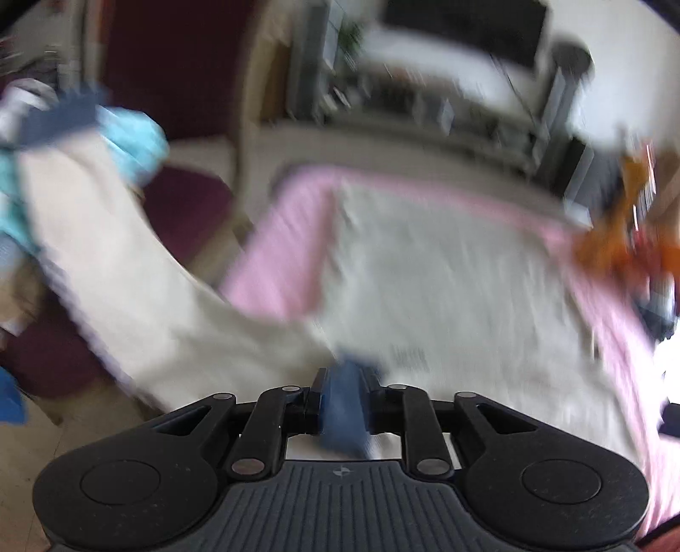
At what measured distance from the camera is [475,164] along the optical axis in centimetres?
205.7

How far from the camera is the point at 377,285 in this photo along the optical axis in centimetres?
34.8

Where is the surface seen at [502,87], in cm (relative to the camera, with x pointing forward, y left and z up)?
(173.5, -119.6, 158.0)

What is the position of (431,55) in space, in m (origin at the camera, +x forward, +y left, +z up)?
(1.694, -0.635, 1.742)

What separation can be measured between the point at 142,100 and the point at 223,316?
42.8 cm

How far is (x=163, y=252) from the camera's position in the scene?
27.1 centimetres

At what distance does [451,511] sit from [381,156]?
1968 mm

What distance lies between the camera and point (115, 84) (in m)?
0.356

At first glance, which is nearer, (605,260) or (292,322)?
(292,322)

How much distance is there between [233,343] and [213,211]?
18.9cm

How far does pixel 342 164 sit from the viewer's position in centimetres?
158.7

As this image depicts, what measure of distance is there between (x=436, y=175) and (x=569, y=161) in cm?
120.7

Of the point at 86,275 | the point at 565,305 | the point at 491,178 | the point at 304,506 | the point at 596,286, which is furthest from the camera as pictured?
the point at 491,178

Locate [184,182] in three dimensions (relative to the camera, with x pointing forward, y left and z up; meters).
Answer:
(0.368, 0.212, 0.158)

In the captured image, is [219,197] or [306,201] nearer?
[219,197]

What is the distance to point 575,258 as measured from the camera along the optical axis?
0.504m

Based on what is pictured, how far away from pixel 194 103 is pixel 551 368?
613 millimetres

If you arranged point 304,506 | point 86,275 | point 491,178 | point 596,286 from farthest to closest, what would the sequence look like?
point 491,178 → point 596,286 → point 86,275 → point 304,506

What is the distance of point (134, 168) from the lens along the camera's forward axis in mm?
271

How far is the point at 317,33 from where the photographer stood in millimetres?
1564

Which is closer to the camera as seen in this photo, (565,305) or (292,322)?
(292,322)

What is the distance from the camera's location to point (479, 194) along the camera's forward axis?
5.353 feet

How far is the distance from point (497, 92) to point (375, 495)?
8.543 feet
